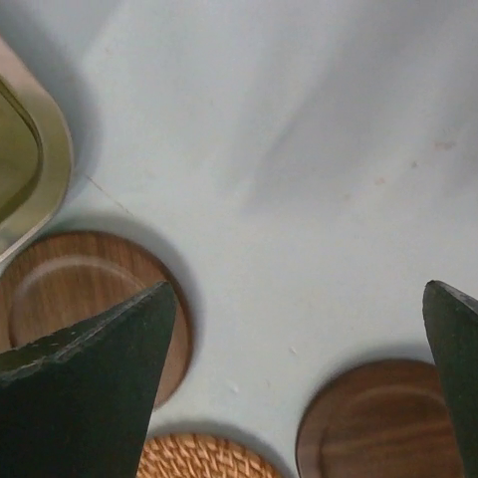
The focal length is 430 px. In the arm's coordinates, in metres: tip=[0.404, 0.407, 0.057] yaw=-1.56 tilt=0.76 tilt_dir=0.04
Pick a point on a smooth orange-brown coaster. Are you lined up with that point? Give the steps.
Smooth orange-brown coaster: pixel (83, 269)
Spot straight below the gripper: (300, 271)
Error right in the image ≈ -0.092 m
Error up in the image ≈ 0.001 m
Image right, in the arm's axes = (cos(yaw), sin(yaw)) = (cos(-1.56), sin(-1.56)) = (0.011, -1.000)
Image up, in the arm's axes = (-sin(yaw), cos(yaw)) = (1.000, 0.011)
Move = error right × image right + error up × image up = -0.092 × (0.011, -1.000) + 0.001 × (1.000, 0.011) = (0.000, 0.092) m
Target = tip + move = (0.404, 0.407) + (0.000, 0.092) = (0.404, 0.499) m
Distance to move = √(0.000² + 0.092²) = 0.092 m
Lined up (within 0.02 m)? 0.092 ≥ 0.02, so no
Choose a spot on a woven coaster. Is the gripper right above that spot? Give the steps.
Woven coaster: pixel (188, 455)
Spot straight below the gripper: (300, 271)
Error right in the image ≈ -0.052 m
Error up in the image ≈ -0.088 m
Image right, in the arm's axes = (cos(yaw), sin(yaw)) = (cos(-1.56), sin(-1.56)) = (0.011, -1.000)
Image up, in the arm's axes = (-sin(yaw), cos(yaw)) = (1.000, 0.011)
Move = error right × image right + error up × image up = -0.052 × (0.011, -1.000) + (-0.088) × (1.000, 0.011) = (-0.089, 0.051) m
Target = tip + move = (0.404, 0.407) + (-0.089, 0.051) = (0.315, 0.458) m
Distance to move = √((-0.089)² + 0.051²) = 0.103 m
Lined up (within 0.02 m)? 0.103 ≥ 0.02, so no
